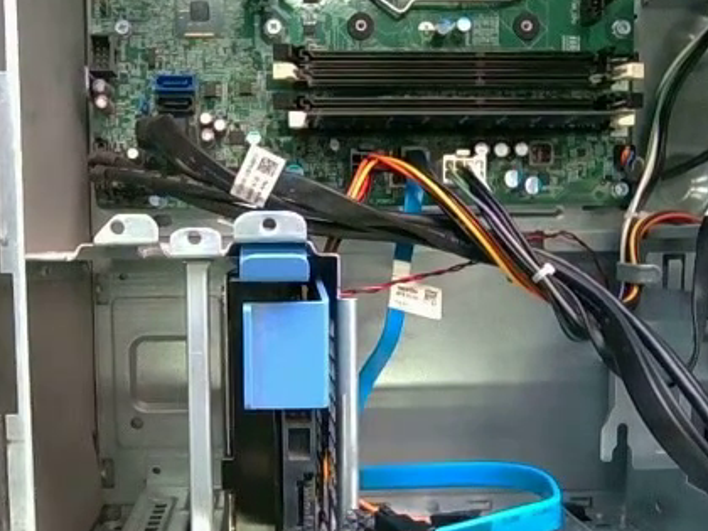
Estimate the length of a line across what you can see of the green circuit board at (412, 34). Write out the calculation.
Real size: about 23.8 cm
Opposite edges: (93, 34), (632, 34)
Size in the image = 632 - 93 = 539 px
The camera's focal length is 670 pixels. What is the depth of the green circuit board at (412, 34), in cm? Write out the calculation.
Distance = focal length * real size / size in the image = 670 * 23.8 / 539 = 29.6 cm
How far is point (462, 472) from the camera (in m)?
0.21
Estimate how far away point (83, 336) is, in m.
0.29
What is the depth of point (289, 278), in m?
0.16
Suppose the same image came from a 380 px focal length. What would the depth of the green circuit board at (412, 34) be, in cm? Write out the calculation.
Distance = focal length * real size / size in the image = 380 * 23.8 / 539 = 16.8 cm
